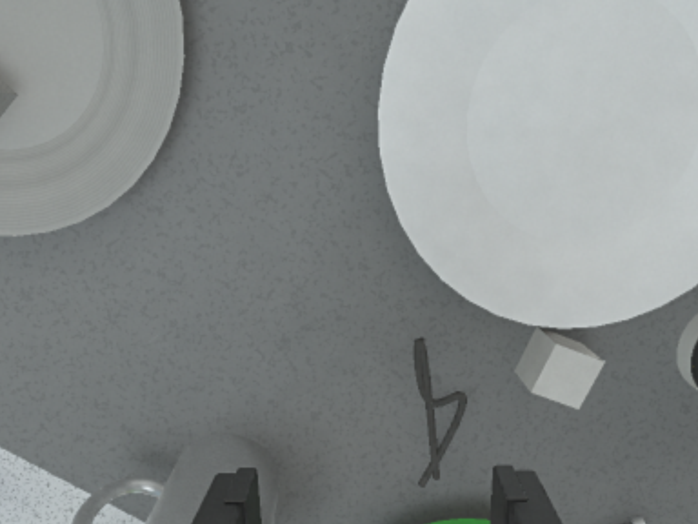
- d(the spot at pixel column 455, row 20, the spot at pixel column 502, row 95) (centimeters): 4.6
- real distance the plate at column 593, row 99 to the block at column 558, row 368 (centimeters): 15.2
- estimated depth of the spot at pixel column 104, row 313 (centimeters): 33.6
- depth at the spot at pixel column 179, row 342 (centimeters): 34.0
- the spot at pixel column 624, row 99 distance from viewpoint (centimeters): 31.2
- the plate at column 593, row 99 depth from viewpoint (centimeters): 31.2
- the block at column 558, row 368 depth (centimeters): 31.3
